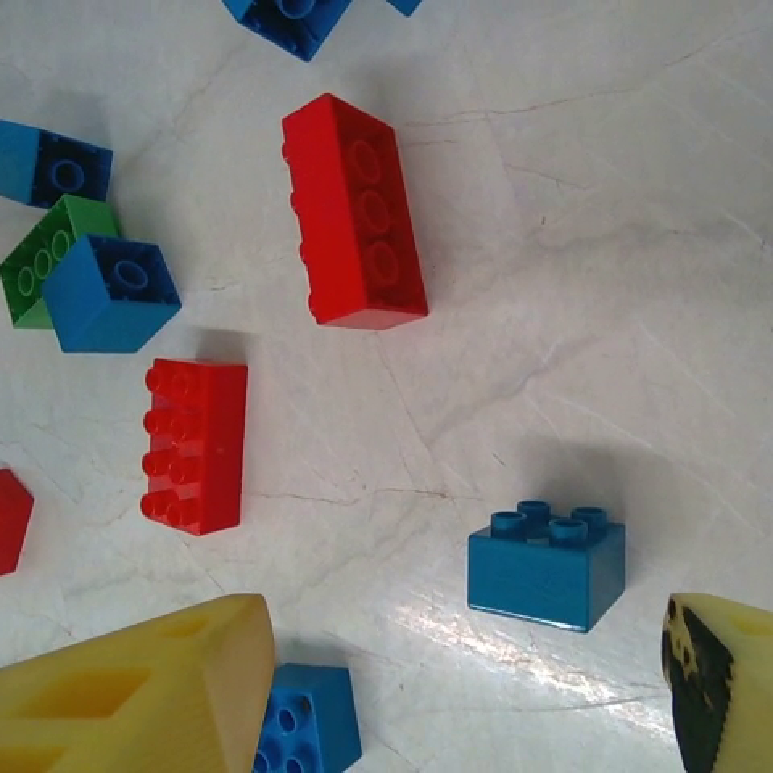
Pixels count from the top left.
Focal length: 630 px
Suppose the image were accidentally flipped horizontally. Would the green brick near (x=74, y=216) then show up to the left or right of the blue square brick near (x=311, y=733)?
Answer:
right
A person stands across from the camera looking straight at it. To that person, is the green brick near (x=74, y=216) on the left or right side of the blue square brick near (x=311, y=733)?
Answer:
right
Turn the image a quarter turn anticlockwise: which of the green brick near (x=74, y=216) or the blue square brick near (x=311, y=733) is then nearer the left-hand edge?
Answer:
the green brick
